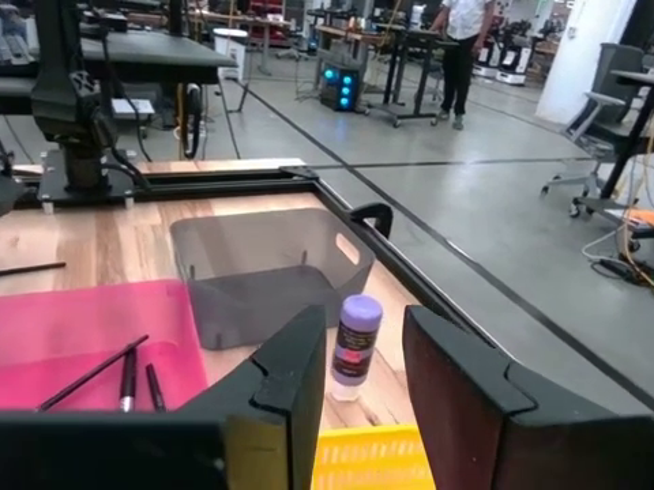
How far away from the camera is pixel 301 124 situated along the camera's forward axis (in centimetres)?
444.6

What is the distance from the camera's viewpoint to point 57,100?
56.0 cm

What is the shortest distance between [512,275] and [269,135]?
8.259 feet

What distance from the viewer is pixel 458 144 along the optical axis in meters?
4.571

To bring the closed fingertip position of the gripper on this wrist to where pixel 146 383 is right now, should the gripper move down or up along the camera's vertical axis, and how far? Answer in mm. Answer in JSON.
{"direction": "down", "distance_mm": 102}

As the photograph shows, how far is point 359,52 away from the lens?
5.210 meters

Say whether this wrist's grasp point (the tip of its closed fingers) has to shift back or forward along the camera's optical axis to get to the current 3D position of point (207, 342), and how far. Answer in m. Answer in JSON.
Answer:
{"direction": "forward", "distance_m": 0.317}

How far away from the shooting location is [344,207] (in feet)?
2.385

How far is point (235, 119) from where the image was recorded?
440.0 centimetres

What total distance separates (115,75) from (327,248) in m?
0.834

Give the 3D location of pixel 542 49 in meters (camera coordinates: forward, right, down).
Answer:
(6.011, 2.936, -2.658)

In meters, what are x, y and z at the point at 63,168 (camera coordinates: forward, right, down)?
(0.699, -0.420, -0.122)

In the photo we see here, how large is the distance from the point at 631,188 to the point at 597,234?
49.5 centimetres

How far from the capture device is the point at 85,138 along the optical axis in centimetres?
60.6

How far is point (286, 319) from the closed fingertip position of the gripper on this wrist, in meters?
0.344

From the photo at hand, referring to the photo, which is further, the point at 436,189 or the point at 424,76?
the point at 424,76

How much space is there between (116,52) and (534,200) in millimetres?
3232

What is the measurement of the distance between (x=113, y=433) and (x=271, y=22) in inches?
255.68

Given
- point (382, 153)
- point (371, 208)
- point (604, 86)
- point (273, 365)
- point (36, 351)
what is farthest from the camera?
point (382, 153)

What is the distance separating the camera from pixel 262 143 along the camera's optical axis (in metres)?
3.810

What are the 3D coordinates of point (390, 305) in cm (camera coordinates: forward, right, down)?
(53.8, 7.7, 7.3)

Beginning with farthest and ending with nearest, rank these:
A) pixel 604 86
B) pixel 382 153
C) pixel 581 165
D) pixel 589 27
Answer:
pixel 589 27, pixel 581 165, pixel 382 153, pixel 604 86

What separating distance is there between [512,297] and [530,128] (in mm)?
4076

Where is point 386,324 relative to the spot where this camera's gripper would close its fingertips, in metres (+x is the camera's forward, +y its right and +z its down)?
(0.396, 0.057, 0.072)

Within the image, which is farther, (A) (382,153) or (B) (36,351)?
(A) (382,153)

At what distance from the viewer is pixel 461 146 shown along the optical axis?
4.527m

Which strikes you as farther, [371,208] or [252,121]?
[252,121]
